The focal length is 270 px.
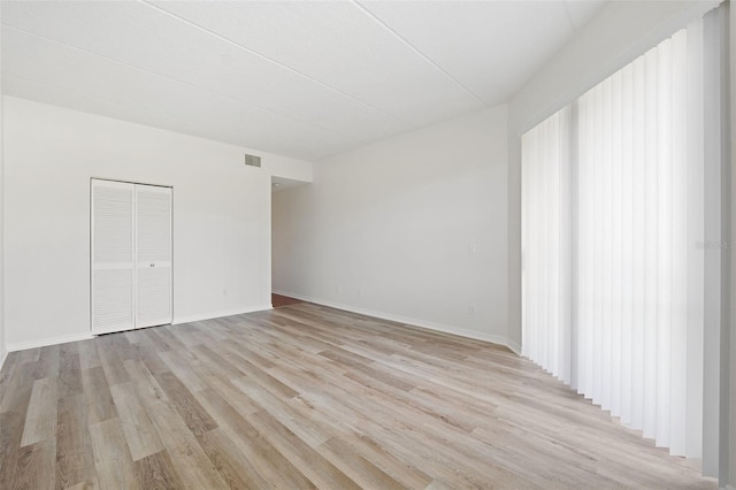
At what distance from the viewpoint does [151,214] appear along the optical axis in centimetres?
411

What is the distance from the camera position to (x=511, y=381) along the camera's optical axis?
2426mm

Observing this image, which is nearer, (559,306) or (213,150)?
(559,306)

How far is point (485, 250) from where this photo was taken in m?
3.53

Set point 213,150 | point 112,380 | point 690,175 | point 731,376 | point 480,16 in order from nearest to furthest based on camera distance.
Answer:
point 731,376 → point 690,175 → point 480,16 → point 112,380 → point 213,150

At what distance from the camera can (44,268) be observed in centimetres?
331

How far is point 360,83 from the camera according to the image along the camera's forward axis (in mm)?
2932

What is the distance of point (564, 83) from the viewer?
235 cm

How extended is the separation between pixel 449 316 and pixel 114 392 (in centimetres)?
361

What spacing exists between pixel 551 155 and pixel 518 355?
2104 millimetres

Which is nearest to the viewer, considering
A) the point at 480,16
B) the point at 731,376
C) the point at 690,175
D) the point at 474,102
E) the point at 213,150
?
the point at 731,376

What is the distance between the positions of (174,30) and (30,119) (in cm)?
272

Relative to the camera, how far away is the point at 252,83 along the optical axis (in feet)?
9.53

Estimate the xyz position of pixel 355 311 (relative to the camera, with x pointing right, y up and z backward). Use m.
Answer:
(-0.23, -1.24, -5.12)

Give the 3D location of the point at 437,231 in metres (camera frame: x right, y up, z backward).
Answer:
(1.01, 0.19, -3.99)

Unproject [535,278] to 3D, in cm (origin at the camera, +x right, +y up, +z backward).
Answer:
(174, -35, -285)

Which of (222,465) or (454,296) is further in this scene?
(454,296)

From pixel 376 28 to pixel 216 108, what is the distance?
2.40 m

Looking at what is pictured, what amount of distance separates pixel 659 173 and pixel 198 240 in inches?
215

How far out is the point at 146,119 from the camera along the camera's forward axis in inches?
149

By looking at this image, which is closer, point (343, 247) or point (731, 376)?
point (731, 376)

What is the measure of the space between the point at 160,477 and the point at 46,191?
155 inches

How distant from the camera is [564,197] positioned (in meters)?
2.49
